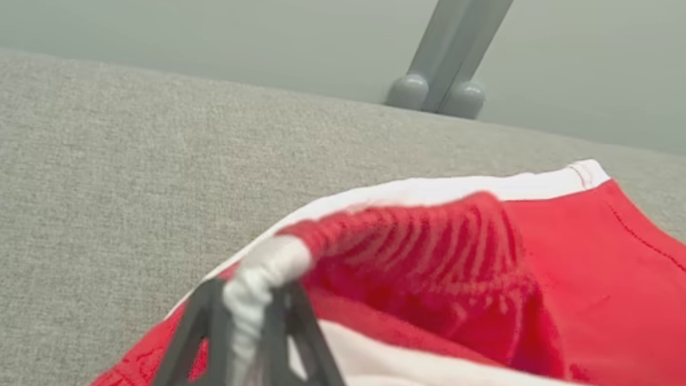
Depth reading at the surface at (674, 51)? Measure in mm. Answer in a sentence. Answer: The distance between the lens and the surface at (674, 51) is 751 mm.
Looking at this photo, what's the depth of the surface at (36, 152)? Measure in mm. Answer in a sentence. Answer: The range from the camera to the surface at (36, 152) is 265 mm.
Give me the depth of the surface at (128, 193). Measure in mm. Answer in a sentence. Answer: From the viewpoint of this photo, the surface at (128, 193) is 263 mm away.
Find which of the surface at (473, 96) and the surface at (51, 265) lies farther from the camera. Answer in a sentence. Answer: Measured from the camera, the farther of the surface at (473, 96) and the surface at (51, 265) is the surface at (473, 96).
